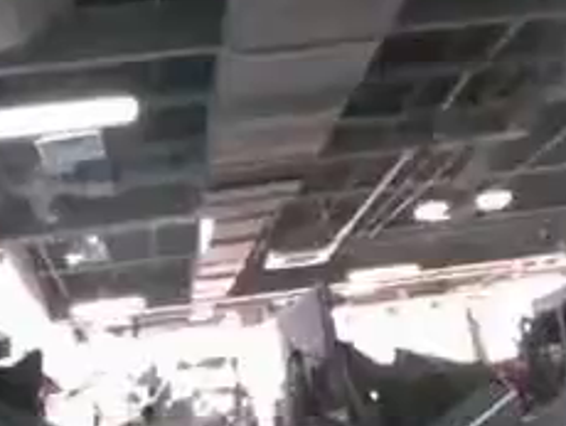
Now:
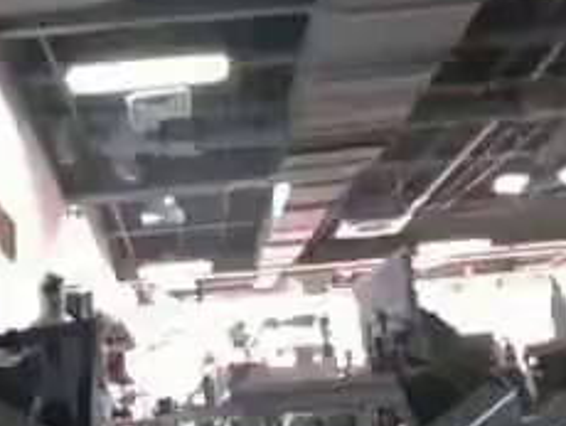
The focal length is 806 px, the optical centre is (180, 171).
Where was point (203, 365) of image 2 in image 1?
[128, 406]
